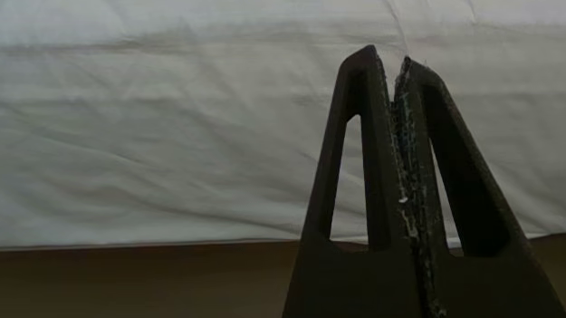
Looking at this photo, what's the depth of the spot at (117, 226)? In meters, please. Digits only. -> 0.60
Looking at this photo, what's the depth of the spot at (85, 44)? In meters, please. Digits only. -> 0.49
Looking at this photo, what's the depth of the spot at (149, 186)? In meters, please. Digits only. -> 0.56
